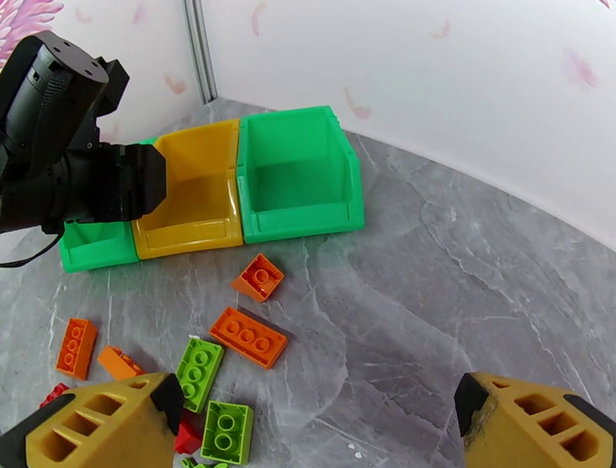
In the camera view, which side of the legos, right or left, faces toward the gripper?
Right

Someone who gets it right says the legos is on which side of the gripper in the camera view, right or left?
Left

